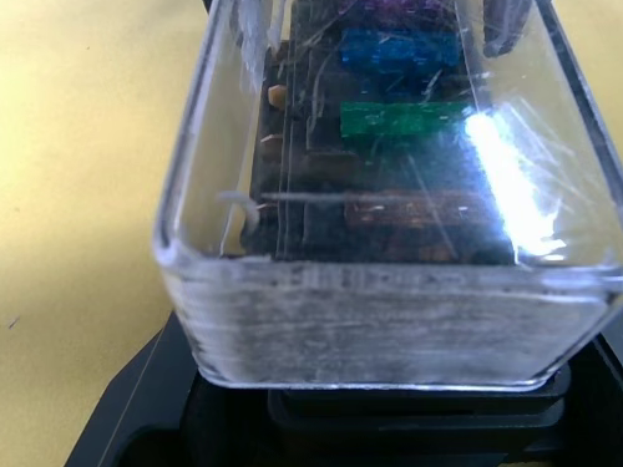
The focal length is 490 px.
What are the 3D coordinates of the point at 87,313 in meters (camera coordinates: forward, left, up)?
(0.096, 0.043, -0.015)

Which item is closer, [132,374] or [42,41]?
[132,374]

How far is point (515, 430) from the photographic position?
6.1 cm

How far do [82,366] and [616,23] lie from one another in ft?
0.555

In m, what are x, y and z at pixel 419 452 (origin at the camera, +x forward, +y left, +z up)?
(0.066, -0.015, -0.030)

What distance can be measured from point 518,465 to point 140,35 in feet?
0.480

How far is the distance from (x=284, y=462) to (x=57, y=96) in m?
0.112

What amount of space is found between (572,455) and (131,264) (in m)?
0.086

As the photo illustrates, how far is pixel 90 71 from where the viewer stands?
139 millimetres

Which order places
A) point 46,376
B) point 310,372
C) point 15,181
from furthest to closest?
point 15,181 > point 46,376 > point 310,372

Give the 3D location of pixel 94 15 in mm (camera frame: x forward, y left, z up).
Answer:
(155, 68, 68)

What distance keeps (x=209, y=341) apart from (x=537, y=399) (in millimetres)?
40

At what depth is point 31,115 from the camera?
130mm

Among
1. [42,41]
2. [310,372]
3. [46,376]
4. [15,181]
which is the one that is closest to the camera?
[310,372]

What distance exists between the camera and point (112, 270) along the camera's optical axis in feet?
0.331

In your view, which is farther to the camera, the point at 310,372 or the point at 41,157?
the point at 41,157

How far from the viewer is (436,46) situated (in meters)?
0.085

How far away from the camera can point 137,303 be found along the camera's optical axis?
96mm

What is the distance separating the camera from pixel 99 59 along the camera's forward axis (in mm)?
142

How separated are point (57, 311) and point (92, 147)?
44mm

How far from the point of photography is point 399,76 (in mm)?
82

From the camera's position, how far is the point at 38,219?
0.110 m

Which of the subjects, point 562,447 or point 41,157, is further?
point 41,157
